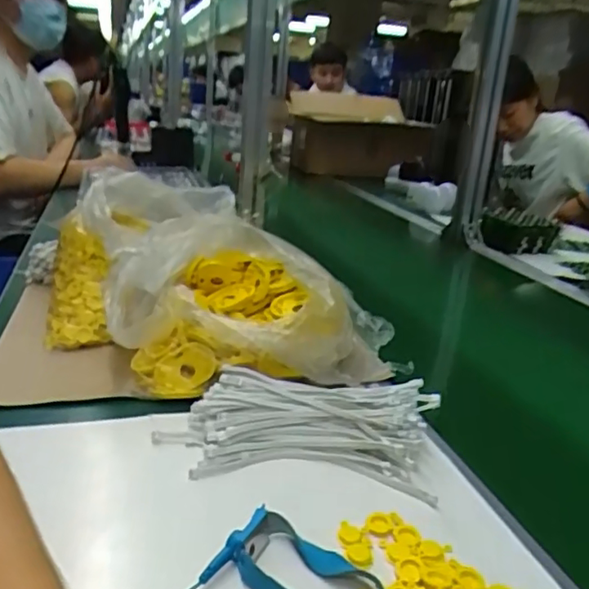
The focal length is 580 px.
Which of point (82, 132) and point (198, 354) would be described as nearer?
point (198, 354)

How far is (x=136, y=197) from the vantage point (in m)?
0.683

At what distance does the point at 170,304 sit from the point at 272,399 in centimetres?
13.0

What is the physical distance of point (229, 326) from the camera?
48.4 cm

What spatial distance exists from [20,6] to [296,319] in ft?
3.824

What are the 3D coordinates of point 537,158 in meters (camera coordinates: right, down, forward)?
(0.684, -0.383, 1.629)

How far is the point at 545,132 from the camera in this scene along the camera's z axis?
1.621 m

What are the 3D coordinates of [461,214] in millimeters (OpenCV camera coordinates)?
(329, -158, 1144)

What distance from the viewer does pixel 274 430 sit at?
0.445 m

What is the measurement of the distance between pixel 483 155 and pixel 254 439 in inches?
36.81

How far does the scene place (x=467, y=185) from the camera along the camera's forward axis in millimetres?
1192

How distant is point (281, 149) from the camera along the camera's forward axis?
233.3 centimetres

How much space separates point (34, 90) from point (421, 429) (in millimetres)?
1391

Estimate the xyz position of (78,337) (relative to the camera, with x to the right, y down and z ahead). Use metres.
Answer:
(-0.217, 0.043, 0.581)

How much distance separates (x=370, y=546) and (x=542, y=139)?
1.537 metres

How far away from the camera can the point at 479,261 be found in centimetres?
113.5

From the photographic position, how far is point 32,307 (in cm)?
75.3

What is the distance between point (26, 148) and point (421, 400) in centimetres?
115.9

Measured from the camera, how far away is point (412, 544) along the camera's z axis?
0.357m

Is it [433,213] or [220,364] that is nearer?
[220,364]

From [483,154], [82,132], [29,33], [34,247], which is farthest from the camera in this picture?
[82,132]

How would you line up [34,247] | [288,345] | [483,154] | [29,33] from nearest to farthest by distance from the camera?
[288,345] → [34,247] → [483,154] → [29,33]

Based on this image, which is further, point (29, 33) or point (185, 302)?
point (29, 33)
